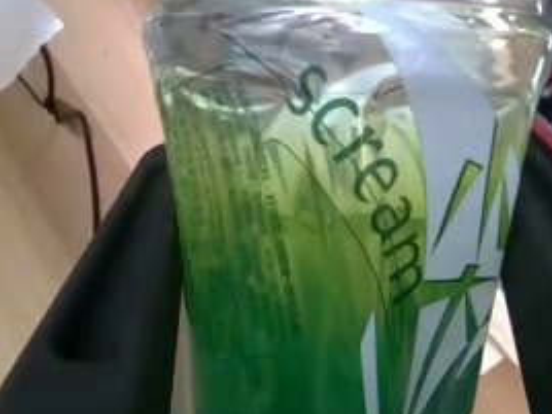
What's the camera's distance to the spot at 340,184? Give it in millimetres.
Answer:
82 mm
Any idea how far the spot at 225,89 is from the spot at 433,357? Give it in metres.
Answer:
0.046 m
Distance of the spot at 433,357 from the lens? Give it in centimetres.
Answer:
9.3 cm
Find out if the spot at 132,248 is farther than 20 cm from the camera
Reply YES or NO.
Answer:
NO
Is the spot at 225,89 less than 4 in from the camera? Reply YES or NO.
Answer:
YES
